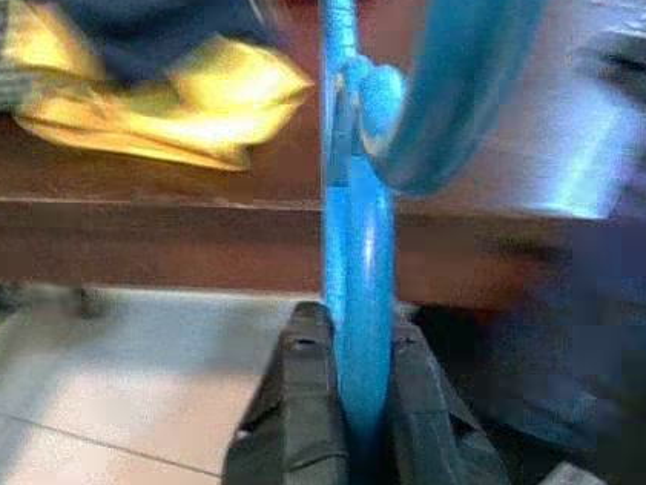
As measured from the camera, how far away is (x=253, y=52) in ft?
1.302

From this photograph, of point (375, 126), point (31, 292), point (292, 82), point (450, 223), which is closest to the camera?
point (375, 126)

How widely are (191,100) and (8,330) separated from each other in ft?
3.097

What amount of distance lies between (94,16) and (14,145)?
0.293 feet

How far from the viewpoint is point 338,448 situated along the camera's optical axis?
0.068 metres

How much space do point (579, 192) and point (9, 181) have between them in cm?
28.3

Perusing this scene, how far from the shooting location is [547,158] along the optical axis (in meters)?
0.319

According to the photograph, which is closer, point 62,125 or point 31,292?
point 62,125

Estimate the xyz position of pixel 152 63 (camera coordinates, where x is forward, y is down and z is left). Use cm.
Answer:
(34.9, -10.2, 9.7)

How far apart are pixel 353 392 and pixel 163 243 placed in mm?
254

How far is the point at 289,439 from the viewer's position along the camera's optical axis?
69mm

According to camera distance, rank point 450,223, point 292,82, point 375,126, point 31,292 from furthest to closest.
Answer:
1. point 31,292
2. point 292,82
3. point 450,223
4. point 375,126

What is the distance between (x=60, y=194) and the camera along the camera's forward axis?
0.306 m

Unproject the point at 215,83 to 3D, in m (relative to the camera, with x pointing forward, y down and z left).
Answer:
(0.370, -0.095, 0.065)

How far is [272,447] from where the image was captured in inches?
2.78

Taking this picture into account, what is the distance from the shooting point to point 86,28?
326 mm

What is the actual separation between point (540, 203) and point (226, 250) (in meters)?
0.151

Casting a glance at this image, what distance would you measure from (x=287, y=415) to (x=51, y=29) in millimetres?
313

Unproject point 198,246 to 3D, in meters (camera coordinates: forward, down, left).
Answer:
(0.316, 0.002, 0.064)

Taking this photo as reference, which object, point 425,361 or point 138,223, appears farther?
point 138,223

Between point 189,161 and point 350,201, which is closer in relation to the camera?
point 350,201

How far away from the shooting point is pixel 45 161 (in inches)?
13.08

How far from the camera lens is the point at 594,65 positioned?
0.416 metres
